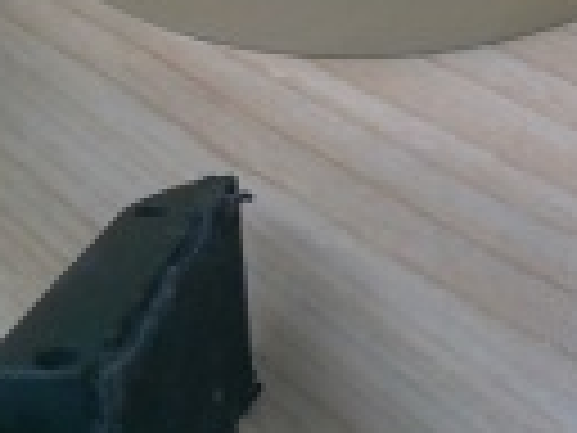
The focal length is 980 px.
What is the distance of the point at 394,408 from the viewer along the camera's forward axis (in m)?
0.10

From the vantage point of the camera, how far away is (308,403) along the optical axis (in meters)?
0.11

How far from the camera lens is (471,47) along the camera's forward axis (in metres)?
0.12

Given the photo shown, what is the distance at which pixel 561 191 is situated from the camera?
11.2 centimetres

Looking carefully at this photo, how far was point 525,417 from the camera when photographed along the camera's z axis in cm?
10.1

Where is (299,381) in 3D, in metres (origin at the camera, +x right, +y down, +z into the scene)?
(0.002, 0.018, 0.107)

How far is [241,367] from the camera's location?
0.10 meters

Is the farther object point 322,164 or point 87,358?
point 322,164

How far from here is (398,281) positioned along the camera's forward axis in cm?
11.1

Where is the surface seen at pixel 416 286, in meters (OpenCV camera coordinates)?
(0.015, 0.008, 0.110)

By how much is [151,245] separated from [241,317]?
16mm

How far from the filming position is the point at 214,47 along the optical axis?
13.0cm

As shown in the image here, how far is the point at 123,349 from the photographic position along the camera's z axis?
0.215ft

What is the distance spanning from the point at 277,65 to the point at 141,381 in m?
0.07

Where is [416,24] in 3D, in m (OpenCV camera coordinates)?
(0.016, -0.023, 0.119)

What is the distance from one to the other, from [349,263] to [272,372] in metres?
0.01

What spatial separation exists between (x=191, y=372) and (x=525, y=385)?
0.136ft

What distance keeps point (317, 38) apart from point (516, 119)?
1.05 inches

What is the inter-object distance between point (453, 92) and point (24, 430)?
7.3 centimetres
